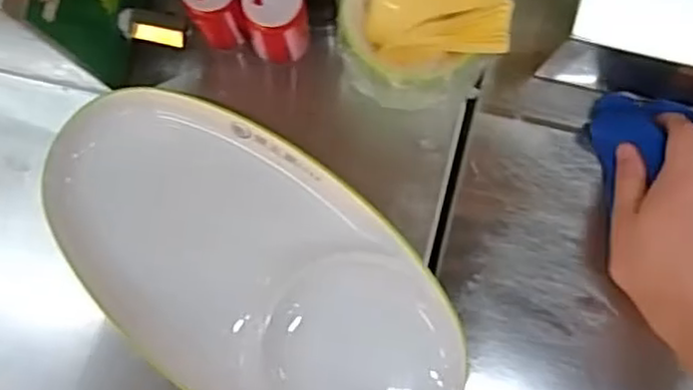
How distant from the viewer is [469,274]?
22.35 inches

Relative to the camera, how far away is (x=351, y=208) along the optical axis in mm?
537

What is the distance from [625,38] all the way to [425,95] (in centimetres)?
22.8

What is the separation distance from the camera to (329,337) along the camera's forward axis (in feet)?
1.746

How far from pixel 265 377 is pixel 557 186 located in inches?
10.85

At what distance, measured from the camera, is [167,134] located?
1.777ft

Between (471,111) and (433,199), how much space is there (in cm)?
8.2

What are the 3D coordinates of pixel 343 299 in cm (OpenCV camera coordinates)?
(-0.5, 7.8, 53.4)

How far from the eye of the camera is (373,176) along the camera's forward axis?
588 millimetres

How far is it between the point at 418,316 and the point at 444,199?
0.098m

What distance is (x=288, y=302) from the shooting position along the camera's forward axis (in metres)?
0.538

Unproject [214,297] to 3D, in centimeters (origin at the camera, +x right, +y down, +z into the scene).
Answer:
(-10.5, 8.0, 54.0)

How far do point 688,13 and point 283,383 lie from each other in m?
0.441

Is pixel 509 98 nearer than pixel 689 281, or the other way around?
pixel 689 281

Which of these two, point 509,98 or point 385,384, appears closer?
point 385,384

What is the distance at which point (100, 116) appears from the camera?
0.537 metres

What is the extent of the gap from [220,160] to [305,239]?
93 mm

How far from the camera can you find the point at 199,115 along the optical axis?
1.789 ft

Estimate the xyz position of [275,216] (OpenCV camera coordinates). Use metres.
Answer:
(-0.058, 0.017, 0.543)

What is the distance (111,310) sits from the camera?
536 mm

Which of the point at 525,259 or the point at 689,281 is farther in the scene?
the point at 525,259
